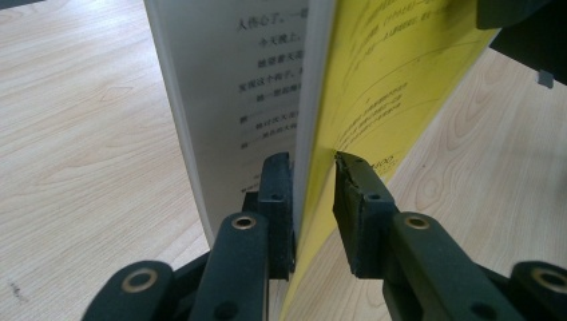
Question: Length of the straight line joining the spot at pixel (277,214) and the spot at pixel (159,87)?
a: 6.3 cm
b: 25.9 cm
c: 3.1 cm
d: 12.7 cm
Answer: b

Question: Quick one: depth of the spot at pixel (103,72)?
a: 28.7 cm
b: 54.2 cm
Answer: a

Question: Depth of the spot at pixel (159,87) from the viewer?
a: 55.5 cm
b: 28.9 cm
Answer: b

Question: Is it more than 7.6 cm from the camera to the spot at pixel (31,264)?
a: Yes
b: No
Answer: a

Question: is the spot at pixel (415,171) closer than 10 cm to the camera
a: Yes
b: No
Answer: b

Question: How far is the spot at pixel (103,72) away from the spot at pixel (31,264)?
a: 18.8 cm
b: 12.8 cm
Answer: a

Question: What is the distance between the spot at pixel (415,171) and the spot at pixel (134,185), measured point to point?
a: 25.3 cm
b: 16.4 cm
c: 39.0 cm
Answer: a

